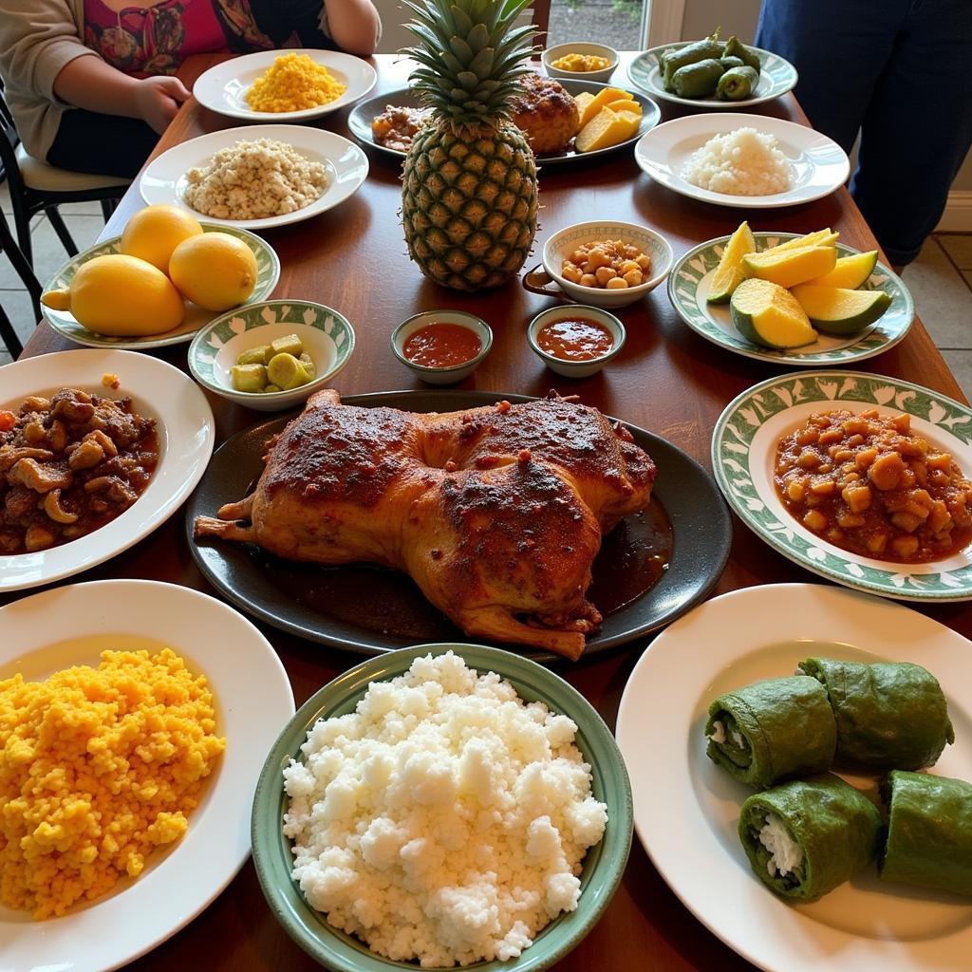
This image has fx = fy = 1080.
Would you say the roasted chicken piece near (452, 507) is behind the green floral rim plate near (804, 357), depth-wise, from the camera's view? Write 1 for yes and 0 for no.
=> 0
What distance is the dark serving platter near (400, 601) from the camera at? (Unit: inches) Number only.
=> 33.1
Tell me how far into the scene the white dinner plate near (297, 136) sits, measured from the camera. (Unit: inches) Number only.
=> 53.7
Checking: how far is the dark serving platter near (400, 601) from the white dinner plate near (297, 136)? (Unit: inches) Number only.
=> 30.2
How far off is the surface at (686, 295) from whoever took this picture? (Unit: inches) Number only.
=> 42.4
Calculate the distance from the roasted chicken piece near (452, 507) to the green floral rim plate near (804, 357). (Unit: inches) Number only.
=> 15.6
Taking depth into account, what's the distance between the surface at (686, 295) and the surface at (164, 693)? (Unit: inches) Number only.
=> 24.9
